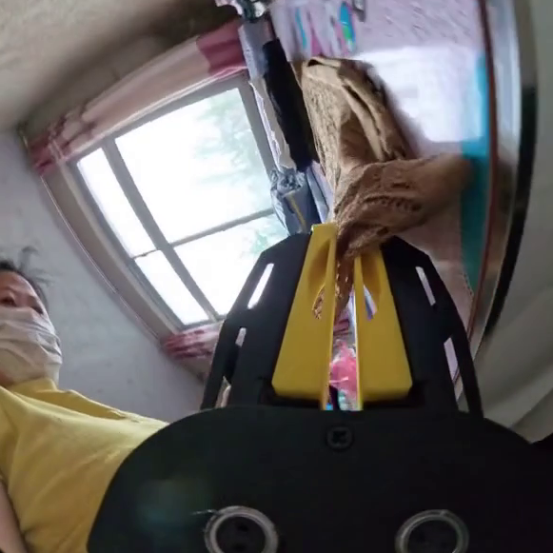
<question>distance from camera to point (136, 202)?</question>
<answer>The camera is 2.505 m from point (136, 202).</answer>
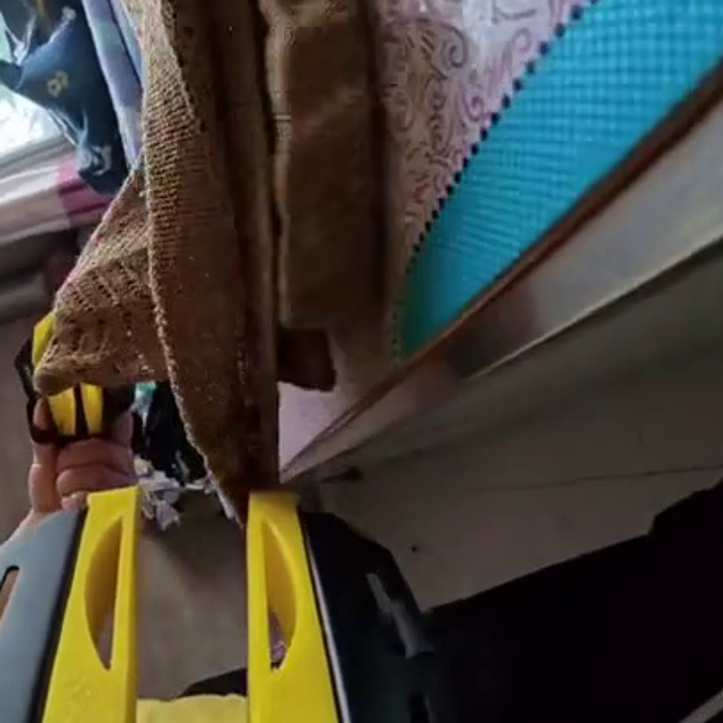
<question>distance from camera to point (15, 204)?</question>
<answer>The camera is 2.402 m from point (15, 204).</answer>
